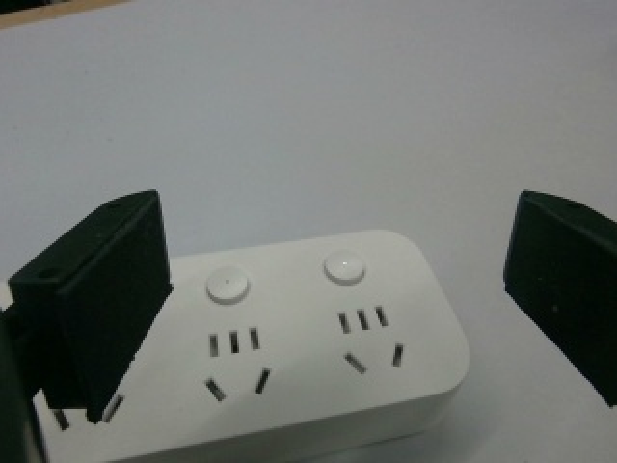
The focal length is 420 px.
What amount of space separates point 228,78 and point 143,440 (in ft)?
0.892

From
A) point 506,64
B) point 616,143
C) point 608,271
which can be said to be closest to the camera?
point 608,271

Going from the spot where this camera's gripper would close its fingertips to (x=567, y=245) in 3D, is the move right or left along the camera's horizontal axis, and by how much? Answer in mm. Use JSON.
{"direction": "right", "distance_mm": 46}

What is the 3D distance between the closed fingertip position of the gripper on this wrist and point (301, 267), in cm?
5.0

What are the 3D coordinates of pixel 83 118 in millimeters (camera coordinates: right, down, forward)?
(-150, -75, 278)

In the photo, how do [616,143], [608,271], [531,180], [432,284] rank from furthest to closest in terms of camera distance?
1. [616,143]
2. [531,180]
3. [432,284]
4. [608,271]

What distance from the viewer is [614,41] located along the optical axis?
1.230ft

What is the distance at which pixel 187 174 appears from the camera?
0.782ft

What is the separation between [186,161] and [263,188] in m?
0.053

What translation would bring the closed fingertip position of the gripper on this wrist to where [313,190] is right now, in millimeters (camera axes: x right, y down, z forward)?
(-2, -18, 123)

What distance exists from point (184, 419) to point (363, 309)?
0.064 metres

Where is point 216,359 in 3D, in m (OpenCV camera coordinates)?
(-0.028, 0.039, 0.128)

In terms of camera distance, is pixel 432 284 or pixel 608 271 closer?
pixel 608 271

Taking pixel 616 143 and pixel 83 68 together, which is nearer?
pixel 616 143

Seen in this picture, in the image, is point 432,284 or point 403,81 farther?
point 403,81

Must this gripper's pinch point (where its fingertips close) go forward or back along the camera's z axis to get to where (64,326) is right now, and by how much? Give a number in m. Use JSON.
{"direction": "back", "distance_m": 0.043}

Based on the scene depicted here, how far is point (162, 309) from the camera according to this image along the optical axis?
14.0 centimetres

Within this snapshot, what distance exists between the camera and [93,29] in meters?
0.386

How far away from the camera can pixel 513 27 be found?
0.398 meters

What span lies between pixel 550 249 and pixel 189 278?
113mm

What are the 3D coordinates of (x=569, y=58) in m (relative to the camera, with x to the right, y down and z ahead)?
(0.220, -0.145, 0.350)

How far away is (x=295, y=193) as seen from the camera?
22.7 cm

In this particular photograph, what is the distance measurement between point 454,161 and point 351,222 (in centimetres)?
8.4

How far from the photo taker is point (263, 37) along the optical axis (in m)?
0.375

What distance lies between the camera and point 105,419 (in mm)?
116

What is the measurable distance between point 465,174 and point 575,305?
0.173 meters

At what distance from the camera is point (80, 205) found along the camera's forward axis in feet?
0.720
